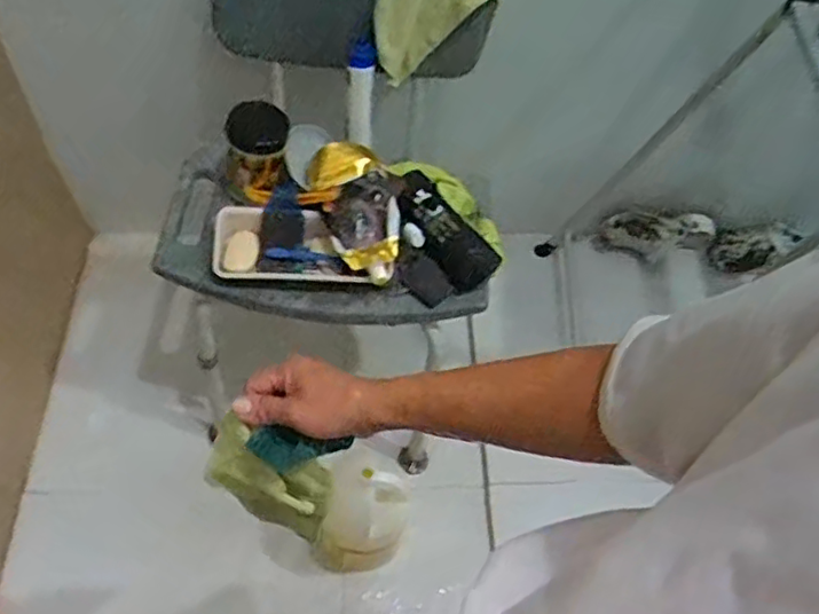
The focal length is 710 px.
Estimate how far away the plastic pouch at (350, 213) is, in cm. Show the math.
Edge pixels: (315, 153), (393, 276)
Actual size ≈ 22.3 cm
Size in pixels = √((393 - 315)² + (276 - 153)²) = 146 px
Depth = focal length × actual size / size in pixels = 710 × 22.3 / 146 = 108.4 cm
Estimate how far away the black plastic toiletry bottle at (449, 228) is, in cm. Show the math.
Edge pixels: (401, 177), (490, 277)
Actual size ≈ 20.7 cm
Size in pixels = √((490 - 401)² + (277 - 177)²) = 134 px
Depth = focal length × actual size / size in pixels = 710 × 20.7 / 134 = 109.7 cm
